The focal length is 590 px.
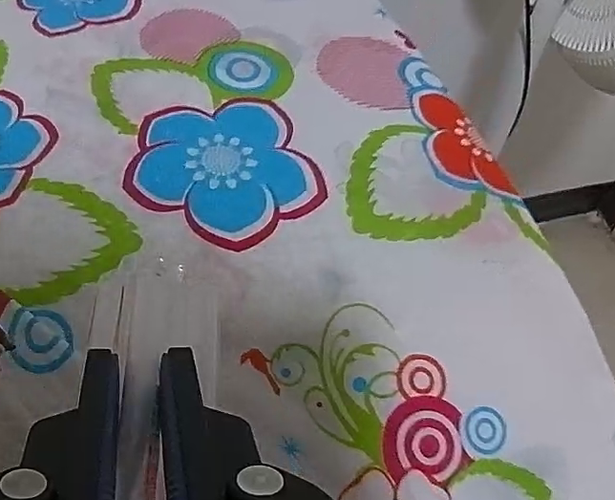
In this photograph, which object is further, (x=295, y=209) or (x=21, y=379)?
(x=295, y=209)

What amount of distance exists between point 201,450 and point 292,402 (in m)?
0.095

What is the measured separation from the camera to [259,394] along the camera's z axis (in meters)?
0.181

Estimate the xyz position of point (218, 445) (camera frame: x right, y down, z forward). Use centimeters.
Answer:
(-1.3, 3.1, 9.1)

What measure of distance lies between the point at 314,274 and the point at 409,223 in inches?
1.85

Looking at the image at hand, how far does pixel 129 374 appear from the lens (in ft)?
0.406

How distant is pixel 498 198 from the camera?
247 millimetres

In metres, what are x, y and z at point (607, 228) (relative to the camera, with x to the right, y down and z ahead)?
(0.728, -0.038, 1.274)

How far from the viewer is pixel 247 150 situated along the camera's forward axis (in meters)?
0.245

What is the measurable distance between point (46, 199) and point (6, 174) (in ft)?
0.086

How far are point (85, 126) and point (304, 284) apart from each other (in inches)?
4.85

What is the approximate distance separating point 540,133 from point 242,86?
0.868 metres

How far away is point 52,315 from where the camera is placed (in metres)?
0.186

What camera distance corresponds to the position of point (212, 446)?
90 millimetres

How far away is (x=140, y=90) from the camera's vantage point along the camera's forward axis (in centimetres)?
26.4

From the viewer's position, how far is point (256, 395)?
181 millimetres

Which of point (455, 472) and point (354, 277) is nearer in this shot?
point (455, 472)

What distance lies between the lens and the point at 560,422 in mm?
187

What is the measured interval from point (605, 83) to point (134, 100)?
513 mm

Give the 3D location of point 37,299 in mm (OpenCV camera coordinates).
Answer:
(-93, 18, 189)

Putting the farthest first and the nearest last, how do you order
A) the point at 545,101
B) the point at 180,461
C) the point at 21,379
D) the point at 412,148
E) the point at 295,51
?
the point at 545,101, the point at 295,51, the point at 412,148, the point at 21,379, the point at 180,461

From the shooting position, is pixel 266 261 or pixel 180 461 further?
pixel 266 261

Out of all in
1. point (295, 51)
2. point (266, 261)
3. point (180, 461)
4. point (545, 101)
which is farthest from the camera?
point (545, 101)
